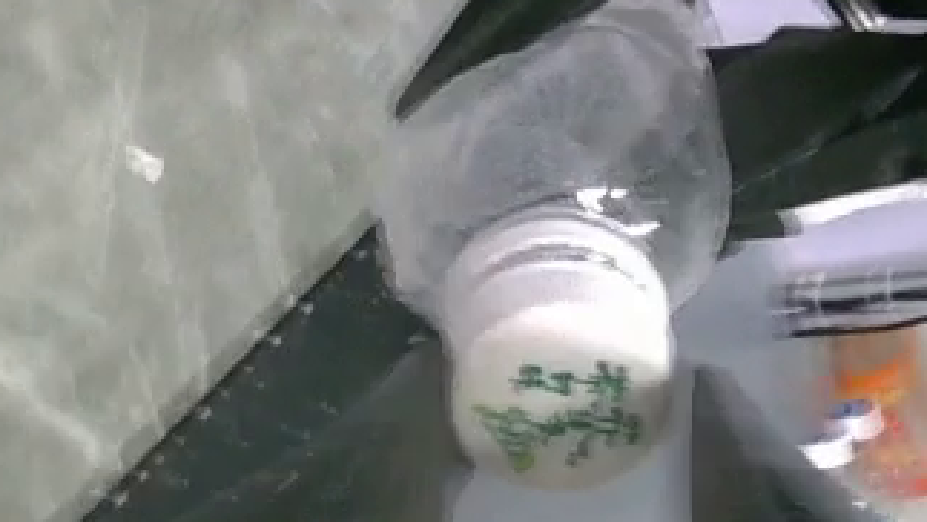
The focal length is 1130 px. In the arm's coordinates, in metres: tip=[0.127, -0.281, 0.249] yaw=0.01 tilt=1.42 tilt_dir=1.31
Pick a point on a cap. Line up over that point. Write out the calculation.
Cap: at (555, 331)
Spot straight below the gripper: (574, 378)
Gap right in the picture ~ -0.013 m
Gap up in the picture ~ 0.002 m
Picture right, in the arm's axes = (cos(yaw), sin(yaw)) = (cos(0.01), sin(0.01)) = (1.000, 0.010)
Picture up, in the arm's axes = (-sin(yaw), cos(yaw)) = (-0.010, 1.000)
Move = gap right * picture right + gap up * picture up = -0.013 * (1.000, 0.010) + 0.002 * (-0.010, 1.000) = (-0.013, 0.002) m
New position = tip + move = (0.127, -0.281) + (-0.013, 0.002) = (0.114, -0.279) m
Distance to move = sqrt((-0.013)**2 + 0.002**2) = 0.013 m
Lined up before moving (within 0.02 m)? 0.013 < 0.02, so yes
